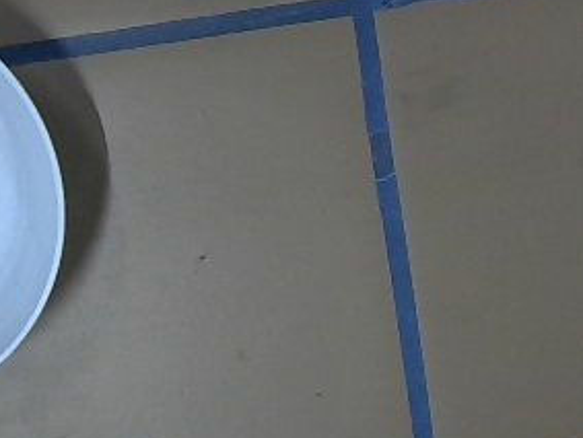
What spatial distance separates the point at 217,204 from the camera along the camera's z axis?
468 millimetres

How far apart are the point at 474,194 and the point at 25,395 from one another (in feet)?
0.791

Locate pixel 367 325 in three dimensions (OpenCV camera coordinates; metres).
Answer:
(0.038, 0.052, 0.476)

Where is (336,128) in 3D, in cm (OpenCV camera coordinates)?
(2.2, -4.3, 45.6)

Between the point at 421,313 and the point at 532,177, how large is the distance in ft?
0.282

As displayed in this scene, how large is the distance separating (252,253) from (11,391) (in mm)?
137

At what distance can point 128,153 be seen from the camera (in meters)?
0.466

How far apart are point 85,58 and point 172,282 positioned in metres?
0.115

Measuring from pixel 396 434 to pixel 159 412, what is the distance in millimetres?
117

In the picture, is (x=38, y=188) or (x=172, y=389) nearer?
(x=38, y=188)

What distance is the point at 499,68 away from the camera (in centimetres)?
44.5

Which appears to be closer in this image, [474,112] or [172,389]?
[474,112]

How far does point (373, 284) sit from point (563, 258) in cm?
9.4

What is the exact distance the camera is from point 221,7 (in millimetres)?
447

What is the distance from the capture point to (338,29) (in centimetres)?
44.6

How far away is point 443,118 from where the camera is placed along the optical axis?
0.452 m

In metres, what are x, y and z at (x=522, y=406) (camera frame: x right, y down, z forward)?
(0.115, 0.093, 0.480)

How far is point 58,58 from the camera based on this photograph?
458mm

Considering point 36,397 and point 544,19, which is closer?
point 544,19

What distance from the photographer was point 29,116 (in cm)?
43.9

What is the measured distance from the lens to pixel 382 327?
47.6 cm
